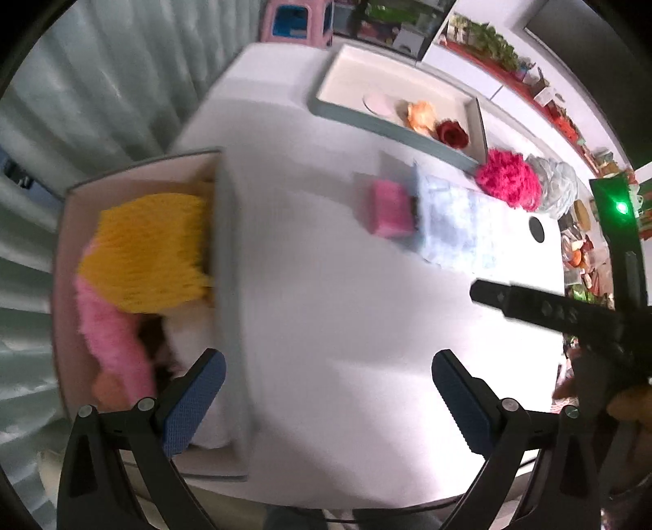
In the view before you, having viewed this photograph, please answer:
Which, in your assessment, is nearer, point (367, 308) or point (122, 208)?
point (122, 208)

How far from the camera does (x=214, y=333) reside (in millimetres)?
212

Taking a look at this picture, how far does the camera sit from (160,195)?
174 mm

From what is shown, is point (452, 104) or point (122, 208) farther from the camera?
point (452, 104)

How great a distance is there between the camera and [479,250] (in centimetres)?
29.3

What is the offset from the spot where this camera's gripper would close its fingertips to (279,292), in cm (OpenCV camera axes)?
(-4.6, -2.0, 11.6)

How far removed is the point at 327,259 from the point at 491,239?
0.774 feet

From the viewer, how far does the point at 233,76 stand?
0.953 feet

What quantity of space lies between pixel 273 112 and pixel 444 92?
345mm

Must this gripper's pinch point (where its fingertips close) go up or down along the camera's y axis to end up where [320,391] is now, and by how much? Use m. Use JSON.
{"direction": "down", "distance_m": 0.079}

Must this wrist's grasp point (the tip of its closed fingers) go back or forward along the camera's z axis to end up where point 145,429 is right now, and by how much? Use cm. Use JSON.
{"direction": "back", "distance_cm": 8.4}

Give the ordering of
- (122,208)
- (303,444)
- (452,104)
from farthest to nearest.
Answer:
1. (452,104)
2. (303,444)
3. (122,208)

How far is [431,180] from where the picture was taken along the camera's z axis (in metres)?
0.297

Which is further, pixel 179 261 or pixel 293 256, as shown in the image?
pixel 293 256

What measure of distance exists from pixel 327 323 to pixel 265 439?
14.1 cm

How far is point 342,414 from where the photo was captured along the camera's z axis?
0.764 feet

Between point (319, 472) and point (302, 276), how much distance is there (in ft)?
0.712

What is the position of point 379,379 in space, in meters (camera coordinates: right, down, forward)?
(0.056, 0.107, 0.247)

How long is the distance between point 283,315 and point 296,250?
0.067m

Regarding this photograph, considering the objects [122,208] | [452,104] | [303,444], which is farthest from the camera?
[452,104]

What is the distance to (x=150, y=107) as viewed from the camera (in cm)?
52.3

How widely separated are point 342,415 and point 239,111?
1.299 feet

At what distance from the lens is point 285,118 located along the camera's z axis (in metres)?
0.282

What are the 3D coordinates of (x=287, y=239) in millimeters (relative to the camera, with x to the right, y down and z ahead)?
(-41, -40, 255)

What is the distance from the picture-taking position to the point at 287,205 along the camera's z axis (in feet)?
0.855

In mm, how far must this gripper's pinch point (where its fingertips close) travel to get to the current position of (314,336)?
118

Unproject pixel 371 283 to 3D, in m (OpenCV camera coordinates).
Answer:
(0.047, 0.006, 0.263)
